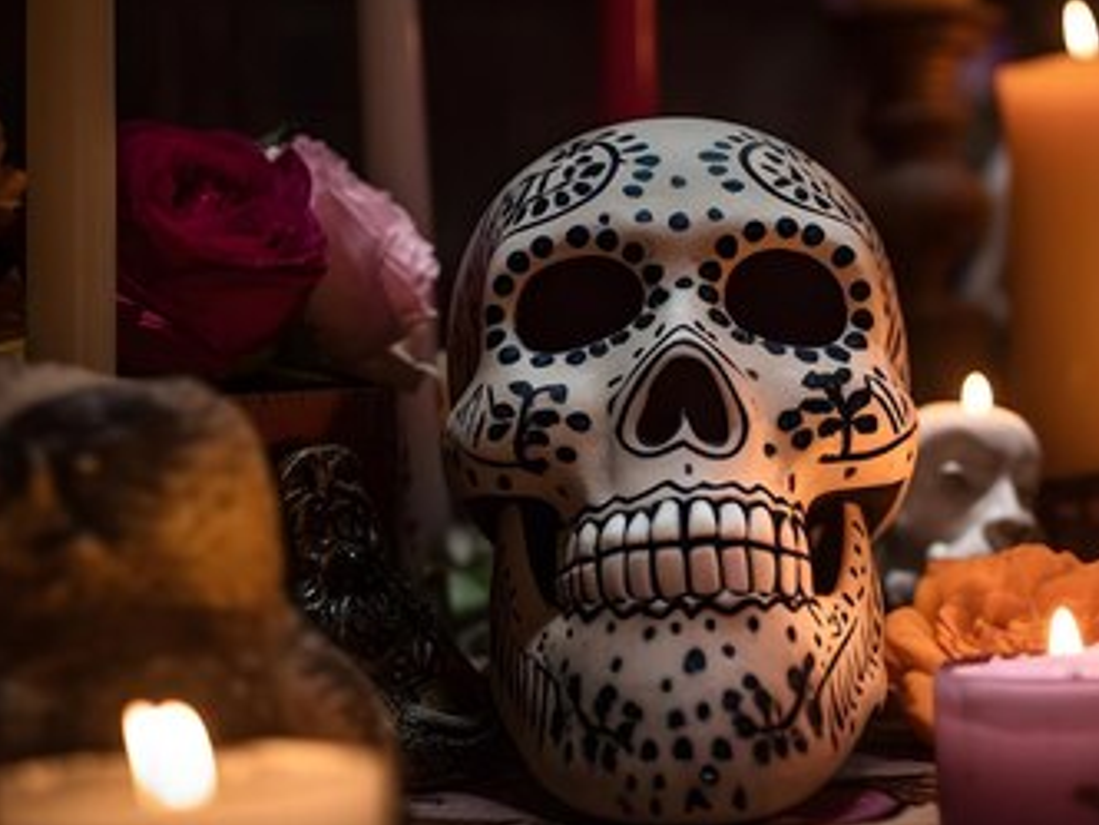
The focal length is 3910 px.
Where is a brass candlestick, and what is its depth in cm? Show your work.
Pixel: (928, 180)
Endpoints: (911, 11), (948, 395)
Size in the image = √((948 - 911)² + (395 - 11)²) = 386 px
Actual size ≈ 8.9 cm
Depth = focal length × actual size / size in the image = 3910 × 8.9 / 386 = 90.2 cm
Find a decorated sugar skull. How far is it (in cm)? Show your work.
Pixel: (683, 465)
Endpoints: (670, 120), (690, 823)
Size in the image = √((690 - 670)² + (823 - 120)²) = 703 px
Actual size ≈ 12.6 cm
Depth = focal length × actual size / size in the image = 3910 × 12.6 / 703 = 70.1 cm
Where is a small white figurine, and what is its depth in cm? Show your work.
Pixel: (964, 488)
Endpoints: (905, 601), (1004, 409)
Size in the image = √((1004 - 905)² + (601 - 409)²) = 216 px
Actual size ≈ 4.4 cm
Depth = focal length × actual size / size in the image = 3910 × 4.4 / 216 = 79.6 cm
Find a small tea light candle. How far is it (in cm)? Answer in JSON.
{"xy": [1074, 753], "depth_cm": 65.6}
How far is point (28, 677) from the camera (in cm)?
61.2
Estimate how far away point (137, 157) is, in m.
0.728
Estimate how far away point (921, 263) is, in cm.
90.7
